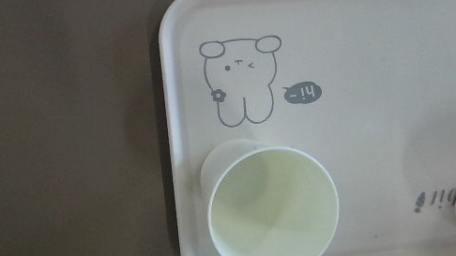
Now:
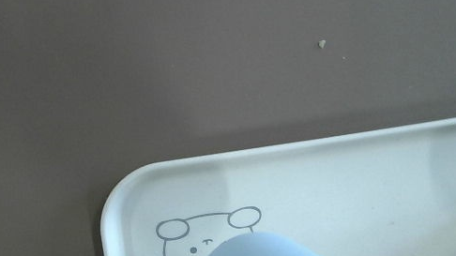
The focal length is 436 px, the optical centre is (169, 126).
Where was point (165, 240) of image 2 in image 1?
[206, 58]
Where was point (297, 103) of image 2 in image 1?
out of view
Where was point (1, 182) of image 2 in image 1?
[81, 2]
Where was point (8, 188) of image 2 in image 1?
[87, 7]
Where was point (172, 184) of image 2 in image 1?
[213, 12]
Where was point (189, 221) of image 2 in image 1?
[225, 44]
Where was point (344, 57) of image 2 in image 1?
out of view
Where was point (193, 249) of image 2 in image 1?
[227, 67]
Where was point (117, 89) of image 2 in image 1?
out of view
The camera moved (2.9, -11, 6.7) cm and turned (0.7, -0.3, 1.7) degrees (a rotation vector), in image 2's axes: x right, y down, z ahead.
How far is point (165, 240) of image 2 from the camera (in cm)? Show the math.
Match in image 1: (206, 58)
Lens distortion: small
Corrected for the turn = (206, 58) rotated by (-0.7, 0.3, -1.7) degrees = (206, 62)
Parallax in y = 62 - 240 = -178 px
Pixels from centre = 62 - 126 = -64 px
Depth = (focal length * move down - pixels from centre * move ahead) / parallax = (436 * (-11) - (-64) * 6.7) / (-178) = (-4796 - (-428.8)) / (-178) = -4367.2 / (-178) = 24.5 cm
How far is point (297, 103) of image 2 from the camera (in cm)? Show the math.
Match in image 1: out of view, so can't triangulate
Estimated depth: about 24.4 cm
